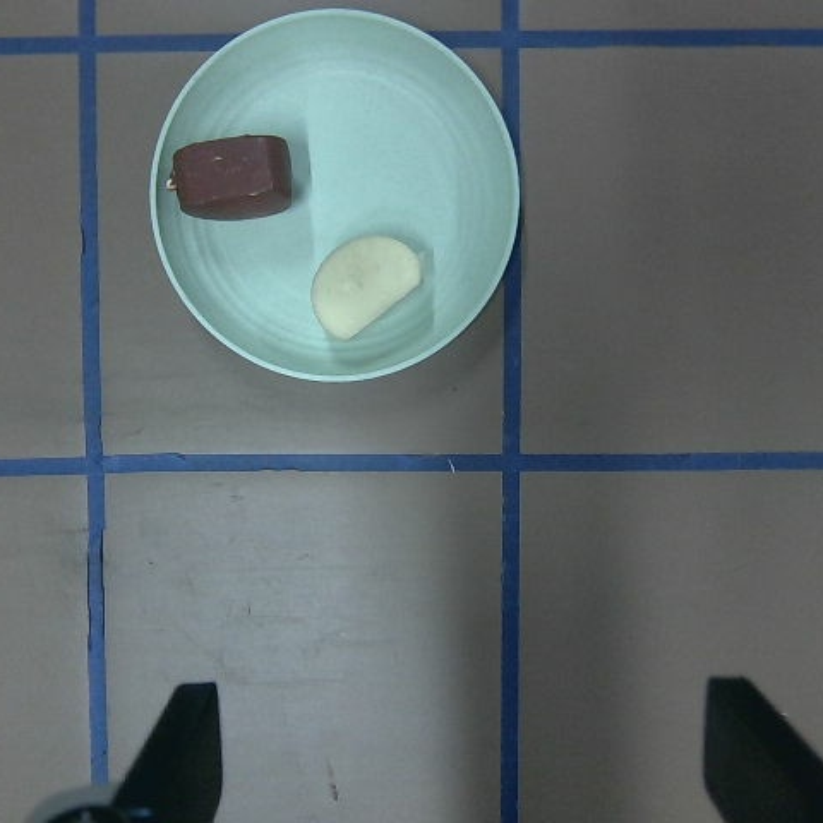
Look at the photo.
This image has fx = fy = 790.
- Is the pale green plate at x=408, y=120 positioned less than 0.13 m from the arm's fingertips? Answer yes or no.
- no
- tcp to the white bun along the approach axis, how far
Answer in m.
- 0.271 m
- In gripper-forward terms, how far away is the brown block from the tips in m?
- 0.235 m
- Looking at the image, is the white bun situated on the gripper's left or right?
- left
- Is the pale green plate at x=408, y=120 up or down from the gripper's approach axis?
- up
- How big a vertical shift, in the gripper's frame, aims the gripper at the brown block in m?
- up: 0.147 m
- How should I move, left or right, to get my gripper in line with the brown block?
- left
